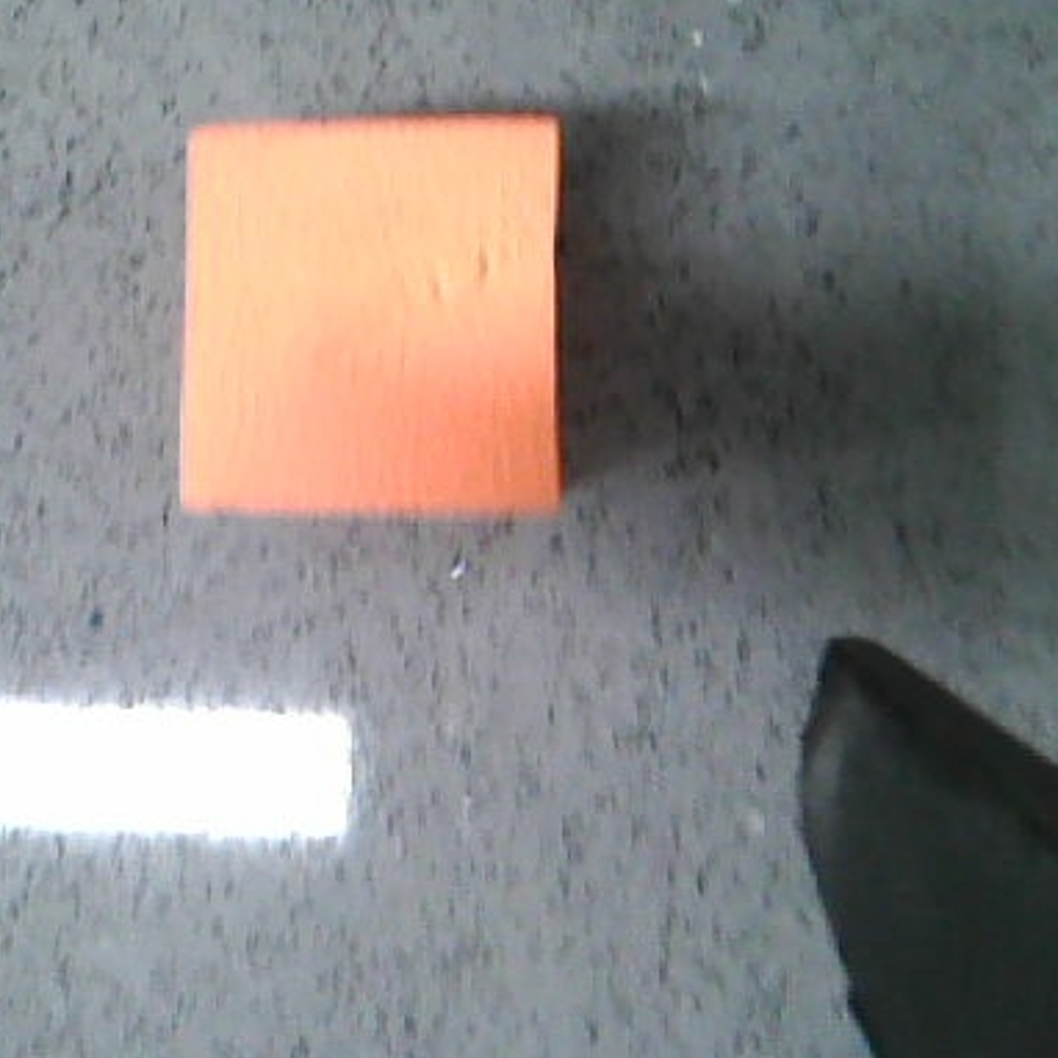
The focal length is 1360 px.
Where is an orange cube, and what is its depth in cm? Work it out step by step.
Position in the image: (369, 358)
Edges: (371, 120), (371, 513)
Size in pixels = 513 − 120 = 393 px
Actual size ≈ 6.3 cm
Distance = focal length × actual size ÷ size in pixels = 1360 × 6.3 ÷ 393 = 21.8 cm
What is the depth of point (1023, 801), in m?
0.086
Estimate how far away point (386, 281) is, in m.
0.216
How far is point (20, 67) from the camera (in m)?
0.287
